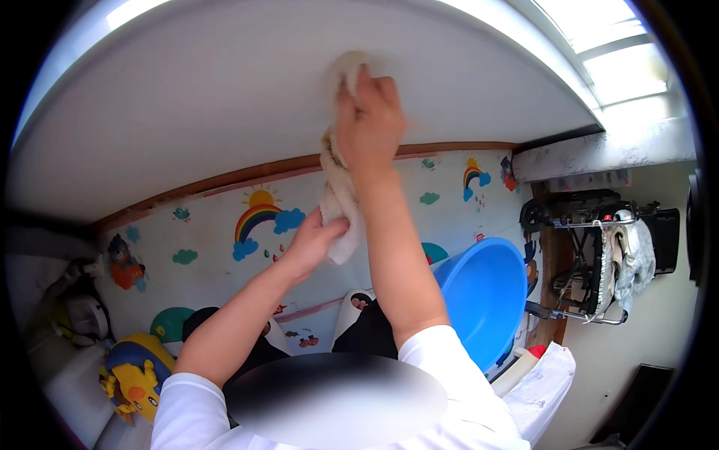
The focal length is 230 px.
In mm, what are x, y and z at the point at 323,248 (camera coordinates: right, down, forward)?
(-41, 25, 294)

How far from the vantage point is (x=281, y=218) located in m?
0.64

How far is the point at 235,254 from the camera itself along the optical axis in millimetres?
576

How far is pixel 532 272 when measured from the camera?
3.421 feet

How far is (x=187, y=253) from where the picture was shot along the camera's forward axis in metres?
0.54

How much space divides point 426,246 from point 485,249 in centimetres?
22.1

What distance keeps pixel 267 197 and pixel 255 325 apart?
42.6cm

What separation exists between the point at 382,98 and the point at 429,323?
10.79 inches

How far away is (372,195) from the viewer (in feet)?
0.86

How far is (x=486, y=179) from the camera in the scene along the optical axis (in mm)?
916

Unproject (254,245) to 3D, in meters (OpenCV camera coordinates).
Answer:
(-0.285, 0.046, 0.600)

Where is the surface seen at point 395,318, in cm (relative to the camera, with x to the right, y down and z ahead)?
(5.4, 12.0, 28.7)

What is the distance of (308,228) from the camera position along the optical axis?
0.988ft

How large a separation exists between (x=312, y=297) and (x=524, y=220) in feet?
3.63

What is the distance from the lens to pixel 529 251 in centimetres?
104.7

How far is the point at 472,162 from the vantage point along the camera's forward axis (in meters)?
0.89

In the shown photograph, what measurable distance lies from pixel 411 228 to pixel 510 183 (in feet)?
3.40
